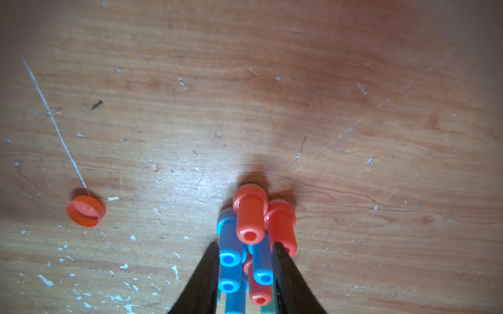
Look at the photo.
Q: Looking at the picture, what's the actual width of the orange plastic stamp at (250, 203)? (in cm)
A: 1.9
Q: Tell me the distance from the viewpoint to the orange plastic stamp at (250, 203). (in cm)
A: 11.8
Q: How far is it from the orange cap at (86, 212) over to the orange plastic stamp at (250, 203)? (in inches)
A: 5.6
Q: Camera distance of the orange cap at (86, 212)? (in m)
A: 0.149
